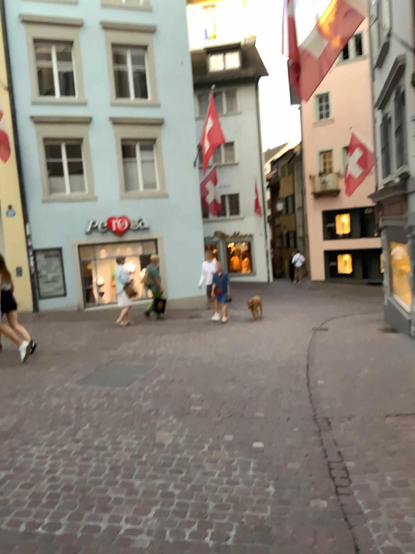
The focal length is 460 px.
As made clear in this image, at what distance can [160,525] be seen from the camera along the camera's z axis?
2387 millimetres

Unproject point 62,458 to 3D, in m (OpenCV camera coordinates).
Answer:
(-0.97, 1.26, 3.12)

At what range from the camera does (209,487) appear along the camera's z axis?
9.10ft

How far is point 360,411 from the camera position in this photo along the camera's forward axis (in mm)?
4008

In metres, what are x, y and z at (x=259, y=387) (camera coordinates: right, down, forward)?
(0.54, 1.20, 4.78)

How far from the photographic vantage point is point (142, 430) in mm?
3631

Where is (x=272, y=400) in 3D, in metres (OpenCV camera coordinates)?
(0.62, 1.22, 4.38)

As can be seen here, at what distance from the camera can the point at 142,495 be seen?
105 inches

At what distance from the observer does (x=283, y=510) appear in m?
2.53

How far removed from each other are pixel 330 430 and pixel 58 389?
2.72m

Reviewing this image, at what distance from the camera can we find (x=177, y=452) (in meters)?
3.24

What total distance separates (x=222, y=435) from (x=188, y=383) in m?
1.43

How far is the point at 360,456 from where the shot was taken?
3.15 metres

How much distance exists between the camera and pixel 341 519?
8.00ft
